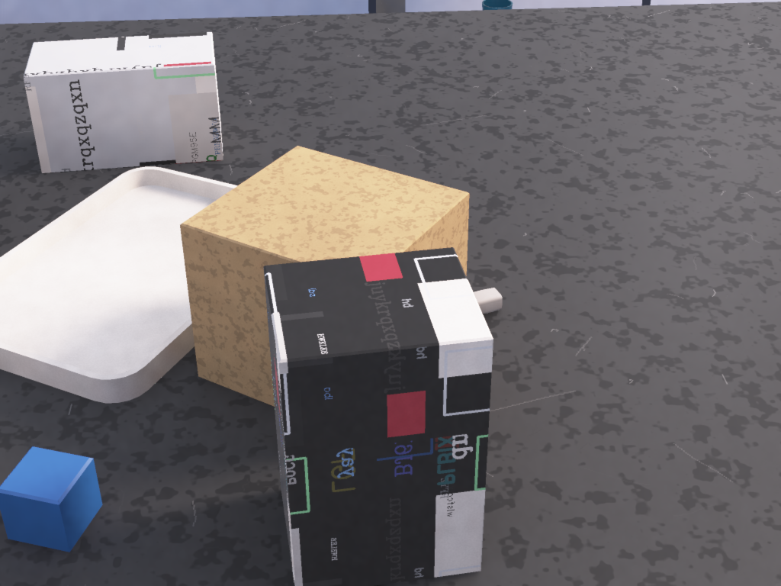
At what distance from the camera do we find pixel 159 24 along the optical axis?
1.017 metres

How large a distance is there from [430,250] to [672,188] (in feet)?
1.130

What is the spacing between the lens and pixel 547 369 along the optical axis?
59.3 centimetres

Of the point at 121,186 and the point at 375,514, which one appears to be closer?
the point at 375,514

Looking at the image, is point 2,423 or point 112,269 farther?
point 112,269

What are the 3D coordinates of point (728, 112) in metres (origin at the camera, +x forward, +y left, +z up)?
(0.855, -0.252, 0.134)

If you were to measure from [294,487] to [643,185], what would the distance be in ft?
1.351

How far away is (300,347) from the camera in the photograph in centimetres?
40.7

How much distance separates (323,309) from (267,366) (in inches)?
5.38

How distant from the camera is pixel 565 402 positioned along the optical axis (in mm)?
571

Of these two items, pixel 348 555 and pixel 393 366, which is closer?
pixel 393 366

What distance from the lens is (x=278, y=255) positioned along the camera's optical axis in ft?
1.691

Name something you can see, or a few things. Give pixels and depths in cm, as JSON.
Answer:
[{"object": "cube", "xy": [49, 498], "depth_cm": 47.4}]

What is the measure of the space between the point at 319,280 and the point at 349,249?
0.253 feet

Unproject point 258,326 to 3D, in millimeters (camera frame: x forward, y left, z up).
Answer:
(545, 62, -16)

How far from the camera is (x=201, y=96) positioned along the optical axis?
0.765 m

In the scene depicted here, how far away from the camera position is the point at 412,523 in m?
0.456

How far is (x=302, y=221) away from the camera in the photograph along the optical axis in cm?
54.0
